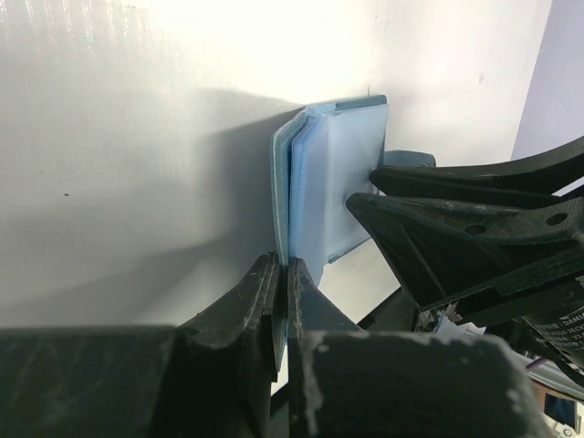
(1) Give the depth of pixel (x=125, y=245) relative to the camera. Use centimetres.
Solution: 12.9 centimetres.
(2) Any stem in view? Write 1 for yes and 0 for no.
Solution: 0
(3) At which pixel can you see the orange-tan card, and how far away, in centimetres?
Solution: No orange-tan card visible.
